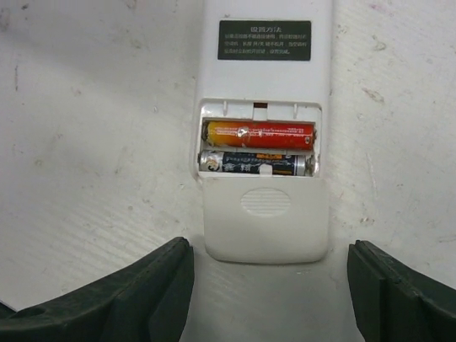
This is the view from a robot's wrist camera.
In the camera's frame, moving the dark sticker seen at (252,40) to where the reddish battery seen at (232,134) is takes 8 mm to the left, 38 mm down and 0 mm forward.
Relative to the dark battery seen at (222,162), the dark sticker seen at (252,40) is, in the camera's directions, 12 mm to the right, 49 mm up and 0 mm back.
